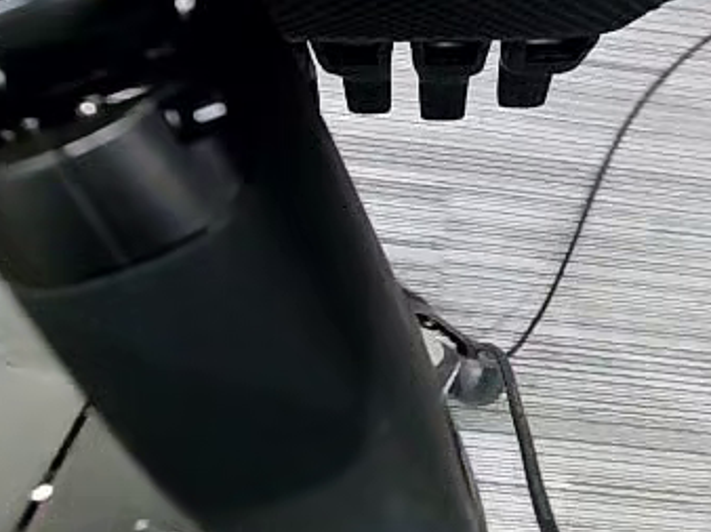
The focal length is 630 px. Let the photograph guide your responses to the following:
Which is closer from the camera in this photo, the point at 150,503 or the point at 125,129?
the point at 125,129

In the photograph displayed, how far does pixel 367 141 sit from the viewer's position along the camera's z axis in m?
0.701

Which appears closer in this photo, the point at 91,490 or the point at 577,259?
the point at 91,490

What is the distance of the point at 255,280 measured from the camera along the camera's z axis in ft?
0.217

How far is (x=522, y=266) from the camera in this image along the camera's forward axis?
66.7 cm

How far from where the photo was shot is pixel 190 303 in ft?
0.210

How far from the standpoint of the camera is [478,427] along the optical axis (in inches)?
25.56

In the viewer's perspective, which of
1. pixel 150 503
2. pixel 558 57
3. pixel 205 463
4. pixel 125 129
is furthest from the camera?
pixel 150 503

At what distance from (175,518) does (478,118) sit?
1.965ft

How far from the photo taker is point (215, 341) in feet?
0.221

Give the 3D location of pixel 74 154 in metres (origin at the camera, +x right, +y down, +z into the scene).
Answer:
(-0.023, -0.009, 0.054)

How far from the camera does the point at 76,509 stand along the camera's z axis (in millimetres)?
183

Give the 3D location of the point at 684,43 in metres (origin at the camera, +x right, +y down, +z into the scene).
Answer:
(0.389, -0.264, 0.705)

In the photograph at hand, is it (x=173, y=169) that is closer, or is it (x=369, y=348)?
(x=173, y=169)

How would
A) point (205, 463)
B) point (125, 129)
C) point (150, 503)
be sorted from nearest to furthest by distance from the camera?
point (125, 129), point (205, 463), point (150, 503)

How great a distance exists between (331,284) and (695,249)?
2.294 ft

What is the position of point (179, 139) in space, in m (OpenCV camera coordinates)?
(-0.016, -0.011, 0.058)

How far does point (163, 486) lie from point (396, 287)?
1.53 inches

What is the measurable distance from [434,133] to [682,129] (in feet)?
0.937

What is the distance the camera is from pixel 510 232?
674mm

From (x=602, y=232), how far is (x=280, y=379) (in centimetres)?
66.2

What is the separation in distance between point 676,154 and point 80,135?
29.36 inches

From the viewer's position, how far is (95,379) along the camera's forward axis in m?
0.068
